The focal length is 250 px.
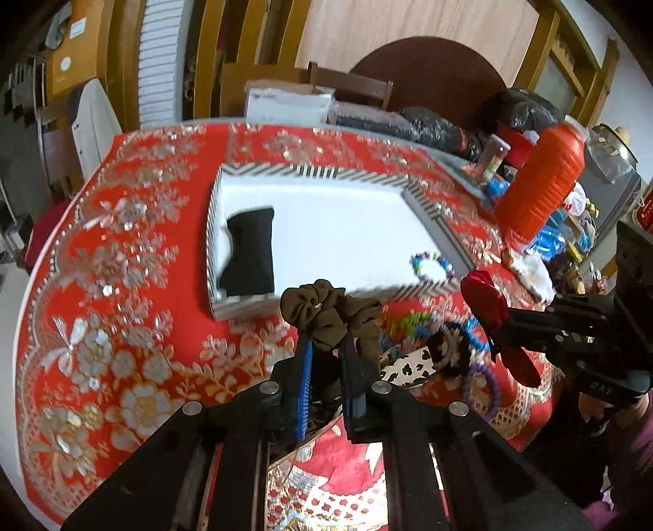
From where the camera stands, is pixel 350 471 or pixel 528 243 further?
pixel 528 243

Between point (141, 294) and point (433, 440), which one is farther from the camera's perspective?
point (141, 294)

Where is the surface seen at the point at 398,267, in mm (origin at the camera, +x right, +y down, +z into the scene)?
(93, -9, 315)

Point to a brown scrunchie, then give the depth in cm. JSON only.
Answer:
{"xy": [331, 315], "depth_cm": 13.1}

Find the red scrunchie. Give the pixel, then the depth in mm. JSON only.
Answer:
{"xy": [488, 300], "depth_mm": 152}

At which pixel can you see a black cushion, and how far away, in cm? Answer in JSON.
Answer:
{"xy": [249, 251], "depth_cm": 23.3}

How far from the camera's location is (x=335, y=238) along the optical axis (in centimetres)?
31.9

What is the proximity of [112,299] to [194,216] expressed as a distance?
0.501ft

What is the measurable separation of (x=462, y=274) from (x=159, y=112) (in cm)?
126.8

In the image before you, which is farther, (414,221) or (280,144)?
(280,144)

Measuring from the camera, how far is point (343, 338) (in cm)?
12.0

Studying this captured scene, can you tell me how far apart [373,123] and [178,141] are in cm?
59.1

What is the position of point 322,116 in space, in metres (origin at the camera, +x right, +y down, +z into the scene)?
(-0.015, -0.493, 0.672)

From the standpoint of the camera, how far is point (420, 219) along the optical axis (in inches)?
15.98

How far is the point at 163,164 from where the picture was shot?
35.5 cm

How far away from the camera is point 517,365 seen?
5.49 inches

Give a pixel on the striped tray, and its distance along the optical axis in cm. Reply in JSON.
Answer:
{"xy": [310, 172], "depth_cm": 36.5}

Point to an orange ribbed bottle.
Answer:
(541,180)

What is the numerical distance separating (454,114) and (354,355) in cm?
155.9

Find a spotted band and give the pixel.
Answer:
(408,368)

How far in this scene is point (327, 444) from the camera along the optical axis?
0.17 m

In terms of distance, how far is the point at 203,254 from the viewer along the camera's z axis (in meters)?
0.26

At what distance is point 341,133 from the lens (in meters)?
0.60
